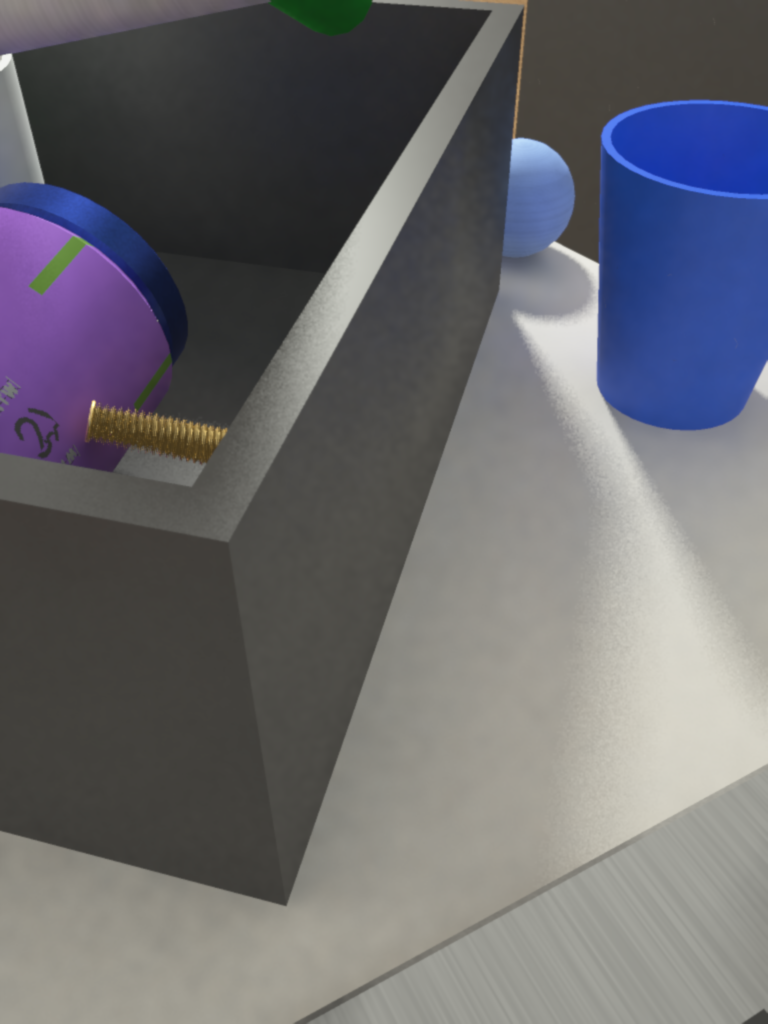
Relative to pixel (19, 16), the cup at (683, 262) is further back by 44 mm.
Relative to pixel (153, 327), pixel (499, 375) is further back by 102 mm.
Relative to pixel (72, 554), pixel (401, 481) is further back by 121 mm.
